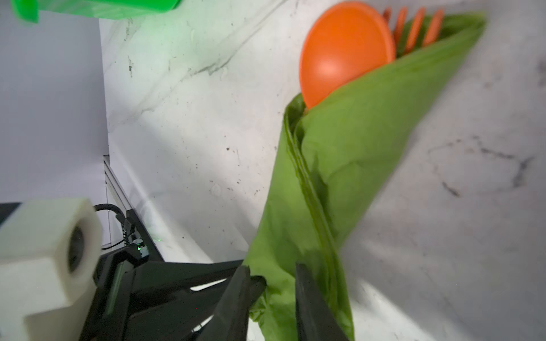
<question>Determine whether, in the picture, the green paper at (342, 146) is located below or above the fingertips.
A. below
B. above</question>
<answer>B.</answer>
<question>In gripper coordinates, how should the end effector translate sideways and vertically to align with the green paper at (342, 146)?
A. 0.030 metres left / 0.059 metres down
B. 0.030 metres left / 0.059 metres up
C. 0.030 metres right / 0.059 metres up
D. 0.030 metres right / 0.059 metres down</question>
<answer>C.</answer>
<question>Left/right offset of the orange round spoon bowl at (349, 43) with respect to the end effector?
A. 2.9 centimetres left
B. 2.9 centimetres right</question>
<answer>B.</answer>
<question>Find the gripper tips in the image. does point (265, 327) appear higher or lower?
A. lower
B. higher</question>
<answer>A.</answer>
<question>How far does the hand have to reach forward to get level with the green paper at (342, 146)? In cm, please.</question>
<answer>1.1 centimetres</answer>
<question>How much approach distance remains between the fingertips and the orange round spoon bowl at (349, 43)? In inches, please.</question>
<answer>0.7 inches</answer>
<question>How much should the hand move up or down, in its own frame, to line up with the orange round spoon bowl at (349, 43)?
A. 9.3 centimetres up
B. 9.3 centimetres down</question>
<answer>A.</answer>
